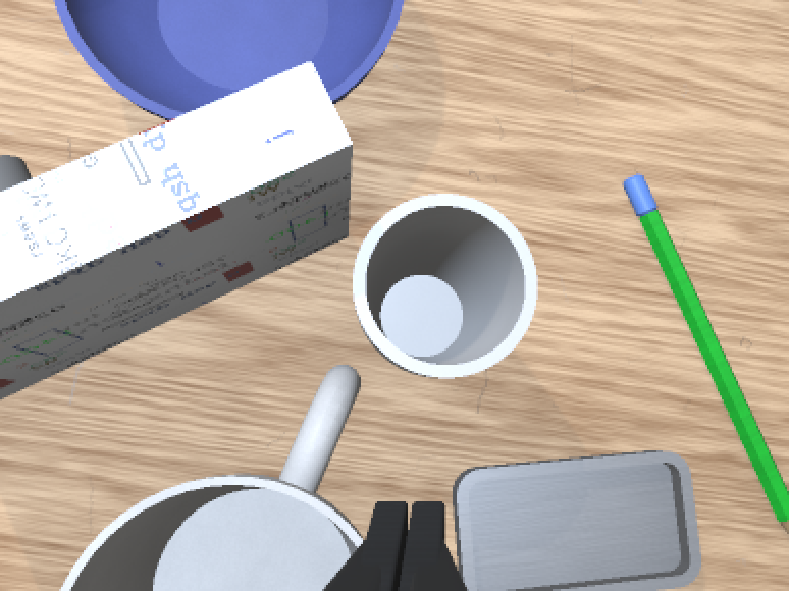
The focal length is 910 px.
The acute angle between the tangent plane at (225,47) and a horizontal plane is 0 deg.
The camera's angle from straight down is 8 deg.
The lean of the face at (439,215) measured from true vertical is 4 deg.
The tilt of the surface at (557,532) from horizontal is 0 deg.
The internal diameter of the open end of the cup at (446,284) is 4.1 centimeters.
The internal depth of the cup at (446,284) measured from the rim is 7.0 centimeters.
